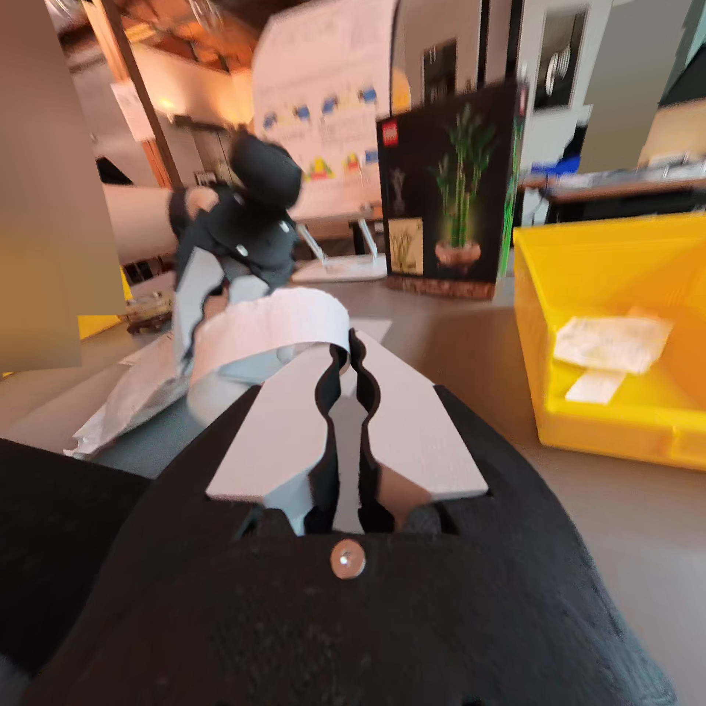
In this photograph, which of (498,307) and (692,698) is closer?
(692,698)

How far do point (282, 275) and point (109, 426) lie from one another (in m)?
0.214

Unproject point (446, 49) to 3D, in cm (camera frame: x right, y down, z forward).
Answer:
(102.6, -334.2, 326.1)

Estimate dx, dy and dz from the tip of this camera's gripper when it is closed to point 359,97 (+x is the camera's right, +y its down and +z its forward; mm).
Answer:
(12, -435, 365)

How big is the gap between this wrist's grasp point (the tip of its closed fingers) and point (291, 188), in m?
0.105

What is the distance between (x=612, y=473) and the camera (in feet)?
0.654

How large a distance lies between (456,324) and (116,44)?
4179 millimetres

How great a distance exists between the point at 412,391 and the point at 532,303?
0.204 meters

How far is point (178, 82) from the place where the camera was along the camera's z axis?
490.3 cm

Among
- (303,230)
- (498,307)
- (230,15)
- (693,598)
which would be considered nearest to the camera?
(693,598)

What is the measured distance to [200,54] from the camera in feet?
16.335

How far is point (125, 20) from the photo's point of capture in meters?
4.063

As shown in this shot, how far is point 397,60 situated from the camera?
346.5cm

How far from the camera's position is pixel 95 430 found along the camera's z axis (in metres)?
0.291

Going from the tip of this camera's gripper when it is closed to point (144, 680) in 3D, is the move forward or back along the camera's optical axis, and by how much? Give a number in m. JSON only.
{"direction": "back", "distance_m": 0.115}

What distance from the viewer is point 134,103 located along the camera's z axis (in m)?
2.862

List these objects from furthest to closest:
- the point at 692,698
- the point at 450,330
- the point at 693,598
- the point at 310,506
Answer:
the point at 450,330, the point at 693,598, the point at 692,698, the point at 310,506

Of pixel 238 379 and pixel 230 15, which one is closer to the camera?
pixel 238 379

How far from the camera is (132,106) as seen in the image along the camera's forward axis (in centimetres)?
288.3

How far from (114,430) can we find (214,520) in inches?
11.12

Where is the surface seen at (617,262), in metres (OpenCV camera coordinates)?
(0.325, -0.111, 0.363)

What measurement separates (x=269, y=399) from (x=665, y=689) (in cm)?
19.5

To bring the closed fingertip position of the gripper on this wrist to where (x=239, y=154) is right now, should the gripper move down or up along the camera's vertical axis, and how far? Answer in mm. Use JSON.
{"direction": "up", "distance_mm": 103}

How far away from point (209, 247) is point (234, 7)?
550.5 centimetres

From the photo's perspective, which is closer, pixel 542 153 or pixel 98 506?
pixel 98 506

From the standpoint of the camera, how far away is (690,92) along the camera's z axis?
1214mm

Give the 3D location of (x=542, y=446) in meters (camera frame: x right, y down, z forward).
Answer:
(0.144, 0.071, 0.224)
